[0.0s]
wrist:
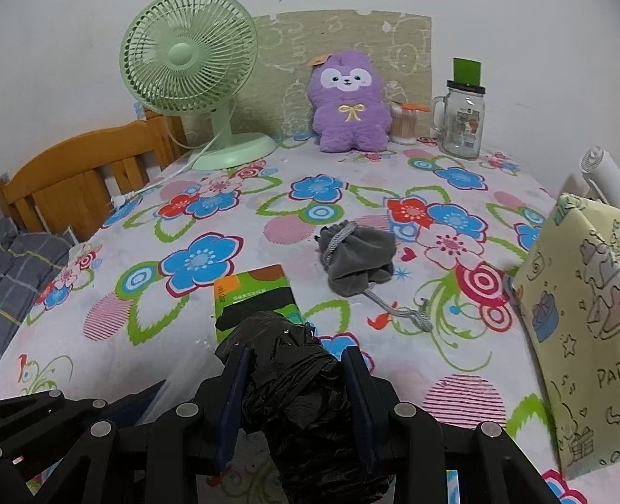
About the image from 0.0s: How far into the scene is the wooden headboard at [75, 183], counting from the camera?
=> About 64.8 centimeters.
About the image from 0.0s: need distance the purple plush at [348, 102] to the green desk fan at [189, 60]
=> About 26.4 centimeters.
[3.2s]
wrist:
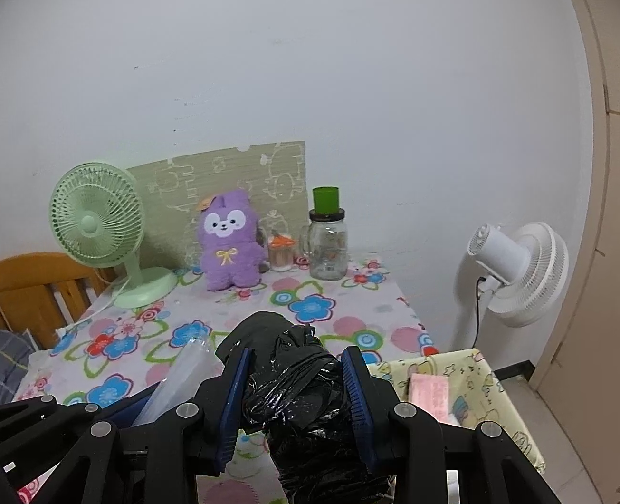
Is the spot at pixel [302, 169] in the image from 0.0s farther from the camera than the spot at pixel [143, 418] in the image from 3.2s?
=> Yes.
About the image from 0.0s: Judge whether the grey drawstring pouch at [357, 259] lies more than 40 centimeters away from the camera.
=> No.
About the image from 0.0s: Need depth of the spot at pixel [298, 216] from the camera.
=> About 31.8 centimeters.
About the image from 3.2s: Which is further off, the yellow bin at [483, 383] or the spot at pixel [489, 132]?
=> The spot at pixel [489, 132].
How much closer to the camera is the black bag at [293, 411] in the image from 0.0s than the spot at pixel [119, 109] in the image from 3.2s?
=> 45.6 centimeters.
